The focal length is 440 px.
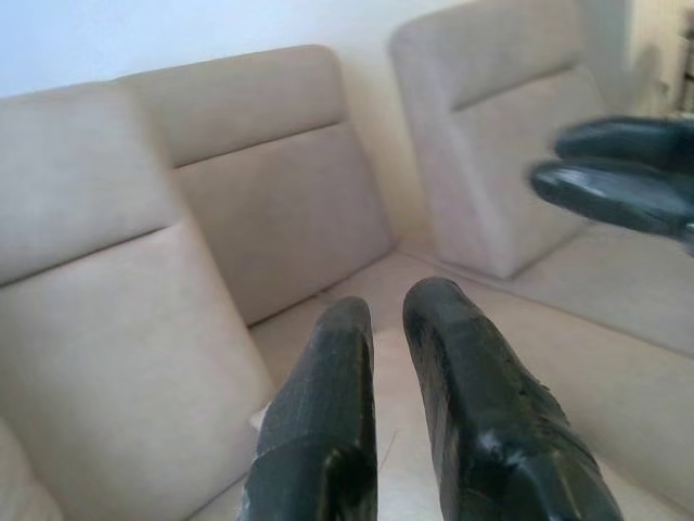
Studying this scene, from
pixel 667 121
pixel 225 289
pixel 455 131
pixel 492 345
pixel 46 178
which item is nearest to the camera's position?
pixel 492 345

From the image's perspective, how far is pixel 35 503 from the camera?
0.500 m

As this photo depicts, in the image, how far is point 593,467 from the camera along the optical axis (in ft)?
0.197

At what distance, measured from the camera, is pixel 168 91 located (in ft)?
3.003

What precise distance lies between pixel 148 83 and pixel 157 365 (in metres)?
0.607

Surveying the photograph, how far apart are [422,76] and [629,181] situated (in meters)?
0.802

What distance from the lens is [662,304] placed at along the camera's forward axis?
0.866 meters

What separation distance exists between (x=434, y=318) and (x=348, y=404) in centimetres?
2.5

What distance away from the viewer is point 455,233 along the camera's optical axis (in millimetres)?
1051

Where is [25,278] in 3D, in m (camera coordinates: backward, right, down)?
(-0.584, -0.432, 0.015)

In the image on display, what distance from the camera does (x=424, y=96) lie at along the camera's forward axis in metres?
0.934

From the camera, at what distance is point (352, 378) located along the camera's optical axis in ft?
0.217

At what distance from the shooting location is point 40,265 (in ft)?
1.927

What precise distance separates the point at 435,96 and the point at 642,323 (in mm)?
611

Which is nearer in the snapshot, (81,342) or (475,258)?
(81,342)

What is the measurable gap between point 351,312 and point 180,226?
0.649 m

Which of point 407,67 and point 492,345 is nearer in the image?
point 492,345

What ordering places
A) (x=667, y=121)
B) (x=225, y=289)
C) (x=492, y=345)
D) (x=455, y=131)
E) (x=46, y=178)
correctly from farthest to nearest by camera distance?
(x=455, y=131) > (x=225, y=289) > (x=46, y=178) > (x=667, y=121) > (x=492, y=345)

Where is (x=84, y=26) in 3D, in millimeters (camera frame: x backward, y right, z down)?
(-888, -539, -491)

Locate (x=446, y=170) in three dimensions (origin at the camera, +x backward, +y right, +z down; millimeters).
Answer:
(-983, 220, -213)

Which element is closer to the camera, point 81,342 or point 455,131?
point 81,342

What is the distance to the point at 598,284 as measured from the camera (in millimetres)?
935

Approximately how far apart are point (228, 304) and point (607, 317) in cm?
73.1
